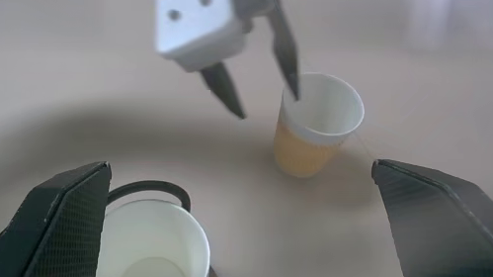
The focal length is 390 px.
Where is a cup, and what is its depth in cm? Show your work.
Position in the image: (325, 120)
Edge pixels: (276, 163), (343, 81)
Size in the image = √((343 - 276)² + (163 - 81)²) = 106 px
Physical size ≈ 10.3 cm
Distance = focal length · physical size / size in the image = 390 · 10.3 / 106 = 37.9 cm
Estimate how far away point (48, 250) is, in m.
0.066
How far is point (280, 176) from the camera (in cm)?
39.6
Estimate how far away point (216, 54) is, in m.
0.210
